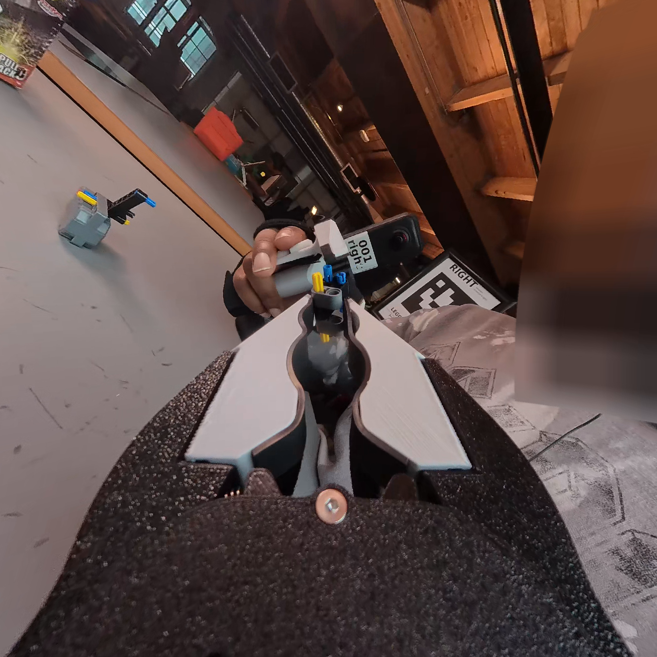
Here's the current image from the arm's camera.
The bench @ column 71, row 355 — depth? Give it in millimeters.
Around 170 millimeters.
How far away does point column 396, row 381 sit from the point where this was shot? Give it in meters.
Around 0.09 meters.
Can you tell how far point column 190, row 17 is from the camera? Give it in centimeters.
Around 359 centimeters.
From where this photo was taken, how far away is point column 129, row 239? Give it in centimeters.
Around 31 centimeters.
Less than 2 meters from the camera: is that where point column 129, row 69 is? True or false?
False.
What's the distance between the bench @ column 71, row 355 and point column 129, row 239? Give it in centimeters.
Around 20 centimeters.
